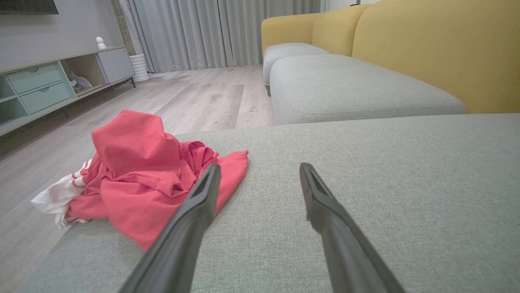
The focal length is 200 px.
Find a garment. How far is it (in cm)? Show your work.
Position in the image: (145, 168)
Edges: (121, 232), (162, 126)
Apparent size = √((162 − 121)² + (232 − 126)²) = 114 px
Actual size ≈ 12.8 cm
Depth = focal length × actual size / apparent size = 200 × 12.8 / 114 = 22.5 cm
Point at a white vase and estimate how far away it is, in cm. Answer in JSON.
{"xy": [141, 77], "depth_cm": 283.1}
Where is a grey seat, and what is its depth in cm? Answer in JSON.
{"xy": [329, 88], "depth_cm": 68.9}
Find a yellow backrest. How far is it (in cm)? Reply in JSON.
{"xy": [445, 41], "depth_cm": 69.7}
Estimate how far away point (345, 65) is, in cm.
100.6
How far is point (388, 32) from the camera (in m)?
1.03
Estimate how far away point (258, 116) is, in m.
1.47
